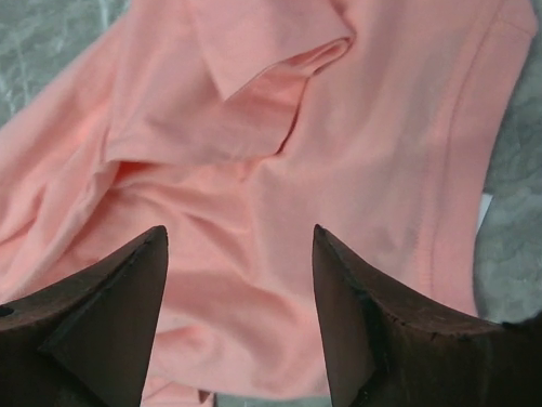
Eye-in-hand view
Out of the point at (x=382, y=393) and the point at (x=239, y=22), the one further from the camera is the point at (x=239, y=22).
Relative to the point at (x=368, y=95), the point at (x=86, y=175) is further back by 0.03 m.
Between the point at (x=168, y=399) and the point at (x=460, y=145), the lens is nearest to the point at (x=460, y=145).
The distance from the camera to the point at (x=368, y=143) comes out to 0.21 m.
